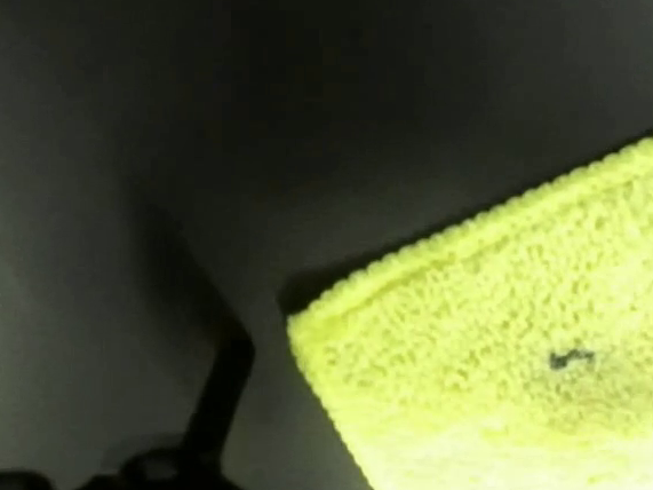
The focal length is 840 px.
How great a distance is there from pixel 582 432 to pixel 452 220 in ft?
0.184

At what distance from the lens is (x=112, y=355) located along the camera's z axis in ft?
0.502

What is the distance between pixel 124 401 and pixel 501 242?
0.076 m

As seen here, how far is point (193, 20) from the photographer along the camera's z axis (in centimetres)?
12.8

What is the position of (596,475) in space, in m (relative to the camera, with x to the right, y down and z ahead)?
(0.057, 0.049, 0.176)

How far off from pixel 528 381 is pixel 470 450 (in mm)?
19

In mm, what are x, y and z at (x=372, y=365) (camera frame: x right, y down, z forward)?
(9, 23, 158)

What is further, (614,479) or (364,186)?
(614,479)

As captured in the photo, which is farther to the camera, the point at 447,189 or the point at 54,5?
the point at 447,189

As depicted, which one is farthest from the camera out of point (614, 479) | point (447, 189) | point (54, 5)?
point (614, 479)

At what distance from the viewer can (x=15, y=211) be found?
0.138m

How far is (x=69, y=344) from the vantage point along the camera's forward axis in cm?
15.1

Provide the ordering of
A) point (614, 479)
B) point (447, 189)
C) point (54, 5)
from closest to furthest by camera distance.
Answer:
1. point (54, 5)
2. point (447, 189)
3. point (614, 479)

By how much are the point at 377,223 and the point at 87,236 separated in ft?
0.163

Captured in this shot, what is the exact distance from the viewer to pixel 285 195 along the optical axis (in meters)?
0.143

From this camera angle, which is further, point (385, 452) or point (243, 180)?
point (385, 452)

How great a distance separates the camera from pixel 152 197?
0.460ft

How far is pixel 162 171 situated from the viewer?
0.454 ft

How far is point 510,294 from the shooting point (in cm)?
15.3

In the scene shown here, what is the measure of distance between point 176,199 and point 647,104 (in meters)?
0.081

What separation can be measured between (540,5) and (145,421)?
0.337 ft

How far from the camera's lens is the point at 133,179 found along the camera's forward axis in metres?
0.138

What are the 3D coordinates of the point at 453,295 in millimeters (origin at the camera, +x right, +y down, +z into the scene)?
(23, 9, 152)
